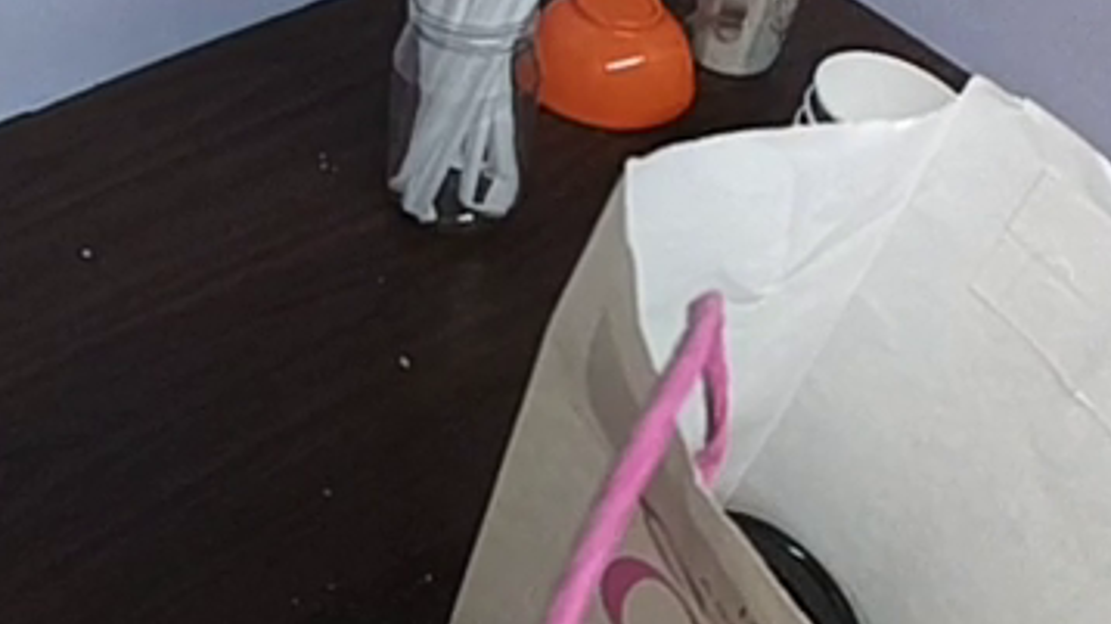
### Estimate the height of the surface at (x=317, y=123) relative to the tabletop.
It's 0 mm up.

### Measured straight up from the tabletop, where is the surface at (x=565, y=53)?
Its height is 34 mm.

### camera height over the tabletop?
The camera is at 381 mm.

